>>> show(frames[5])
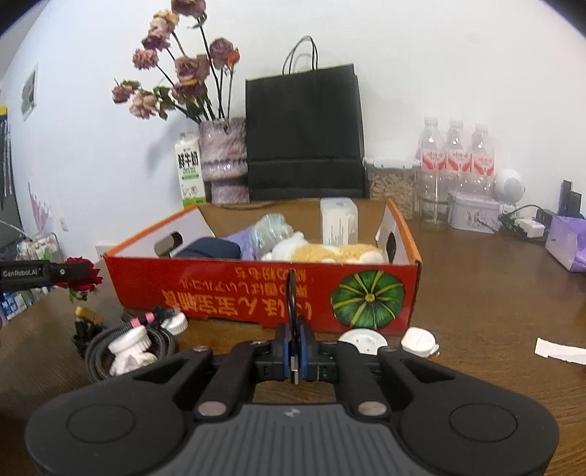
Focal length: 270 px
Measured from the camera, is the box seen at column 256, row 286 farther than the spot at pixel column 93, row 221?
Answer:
no
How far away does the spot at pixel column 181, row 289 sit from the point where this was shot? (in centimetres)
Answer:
24.9 centimetres
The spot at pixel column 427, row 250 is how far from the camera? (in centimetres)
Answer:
38.8 centimetres
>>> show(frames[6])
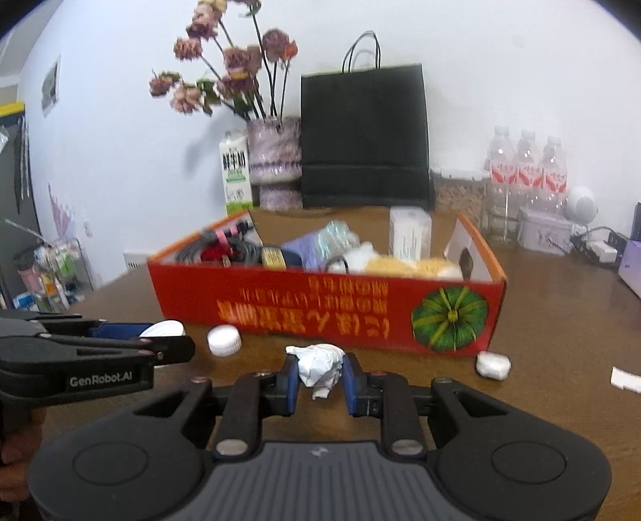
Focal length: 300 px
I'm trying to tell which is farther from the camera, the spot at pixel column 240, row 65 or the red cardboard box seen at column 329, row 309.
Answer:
the spot at pixel column 240, row 65
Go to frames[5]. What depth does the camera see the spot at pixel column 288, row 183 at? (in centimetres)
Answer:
57.4 centimetres
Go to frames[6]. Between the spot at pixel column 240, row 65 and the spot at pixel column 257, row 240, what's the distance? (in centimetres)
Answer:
34.6 centimetres
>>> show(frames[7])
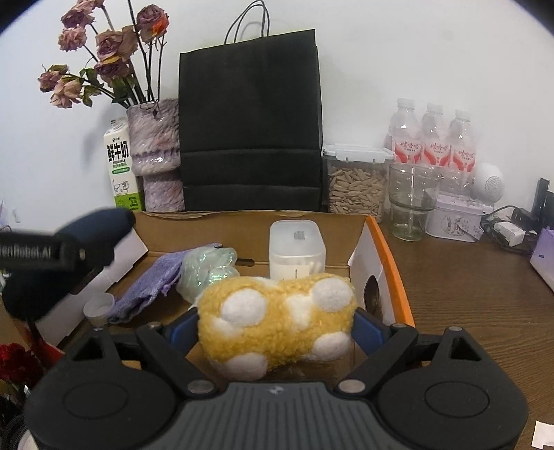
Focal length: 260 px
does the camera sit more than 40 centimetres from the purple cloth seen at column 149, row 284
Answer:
no
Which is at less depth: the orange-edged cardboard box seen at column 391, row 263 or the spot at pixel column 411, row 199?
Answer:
the orange-edged cardboard box seen at column 391, row 263
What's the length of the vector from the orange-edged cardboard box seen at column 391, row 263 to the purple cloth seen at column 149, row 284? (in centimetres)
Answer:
22.4 centimetres
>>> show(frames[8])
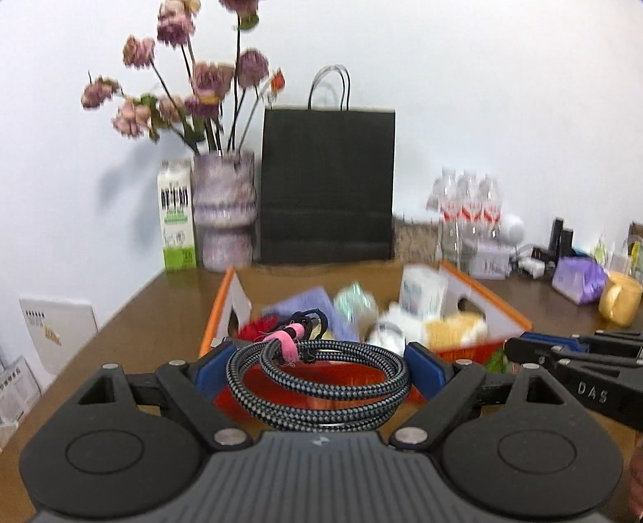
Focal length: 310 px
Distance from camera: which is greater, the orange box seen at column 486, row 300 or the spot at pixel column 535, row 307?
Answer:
the spot at pixel column 535, row 307
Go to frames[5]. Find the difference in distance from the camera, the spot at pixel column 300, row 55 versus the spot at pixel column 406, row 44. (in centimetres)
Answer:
9.2 centimetres
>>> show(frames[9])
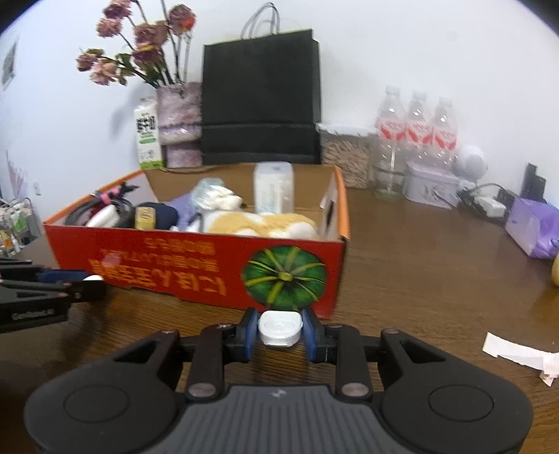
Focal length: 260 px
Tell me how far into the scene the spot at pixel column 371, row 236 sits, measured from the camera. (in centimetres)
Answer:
32.2 centimetres
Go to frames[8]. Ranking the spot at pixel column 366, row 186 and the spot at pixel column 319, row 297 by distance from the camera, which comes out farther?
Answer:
the spot at pixel column 366, row 186
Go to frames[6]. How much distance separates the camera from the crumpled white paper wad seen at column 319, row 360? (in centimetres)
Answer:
13.3 centimetres
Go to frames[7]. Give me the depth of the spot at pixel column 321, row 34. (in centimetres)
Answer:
36.3 centimetres
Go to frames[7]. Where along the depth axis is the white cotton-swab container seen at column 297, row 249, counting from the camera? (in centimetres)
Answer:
18.8 centimetres
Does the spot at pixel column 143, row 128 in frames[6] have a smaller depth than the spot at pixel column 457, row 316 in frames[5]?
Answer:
no
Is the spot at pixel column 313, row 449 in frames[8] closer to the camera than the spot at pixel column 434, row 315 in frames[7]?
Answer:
yes
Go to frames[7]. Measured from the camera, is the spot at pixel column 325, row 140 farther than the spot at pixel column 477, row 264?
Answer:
yes
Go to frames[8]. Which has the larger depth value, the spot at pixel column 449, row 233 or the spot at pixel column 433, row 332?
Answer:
the spot at pixel column 449, row 233
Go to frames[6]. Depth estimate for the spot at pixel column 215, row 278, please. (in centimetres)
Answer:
24.8 centimetres
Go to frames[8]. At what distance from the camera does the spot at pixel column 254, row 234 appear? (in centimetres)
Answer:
64.9 centimetres
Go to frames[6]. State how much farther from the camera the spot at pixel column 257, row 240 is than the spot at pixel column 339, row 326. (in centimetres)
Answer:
23.2 centimetres
